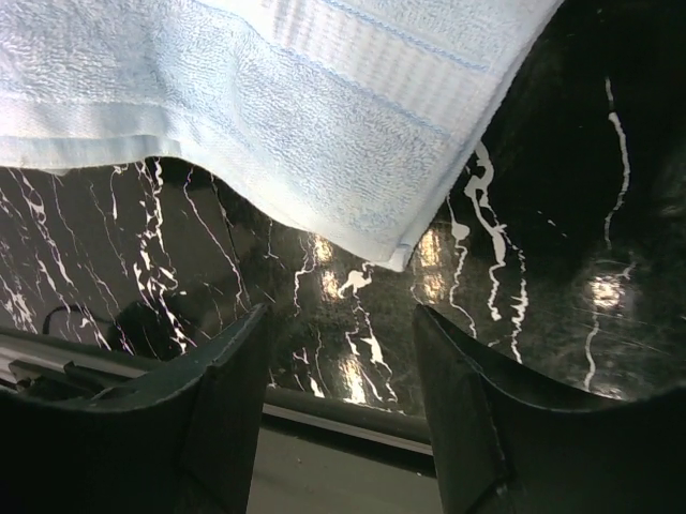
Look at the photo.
Straight-line range from the fingertips to the towel at (x=341, y=112): 7 cm.
